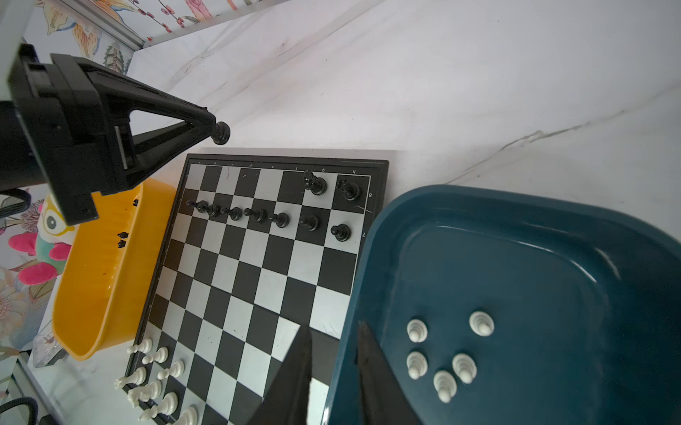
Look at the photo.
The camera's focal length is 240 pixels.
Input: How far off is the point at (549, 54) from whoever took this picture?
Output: Approx. 20.4 cm
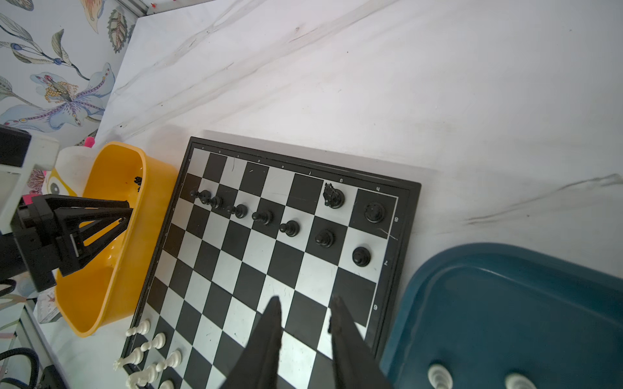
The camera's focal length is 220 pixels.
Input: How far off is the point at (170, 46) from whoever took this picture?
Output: Approx. 45.2 cm
